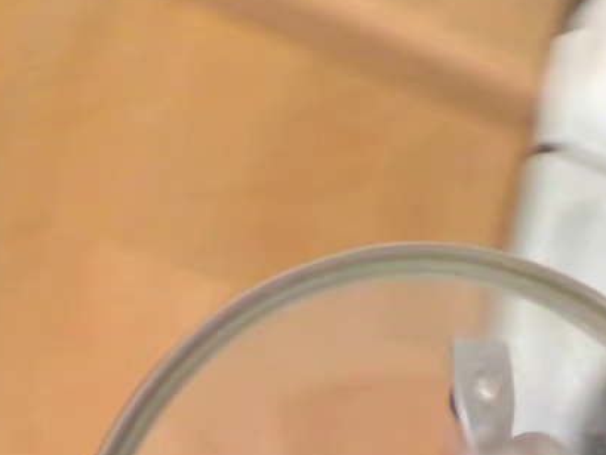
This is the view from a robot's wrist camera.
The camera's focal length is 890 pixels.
At what distance from the camera does point (92, 283) appear? Roughly is fine. Reply in plain English.
=> About 0.34 m.
Give me the range from the camera to point (424, 51). Roughly is fine. Reply in plain English.
=> Somewhere near 0.39 m.
Along the viewing direction, how far away is point (220, 12)? Roughly is fine. Reply in plain English.
=> Roughly 0.37 m from the viewpoint.
Find the distance between point (220, 12) and point (264, 186). Roughly is fine. Reply in plain English.
=> The distance is about 0.08 m.
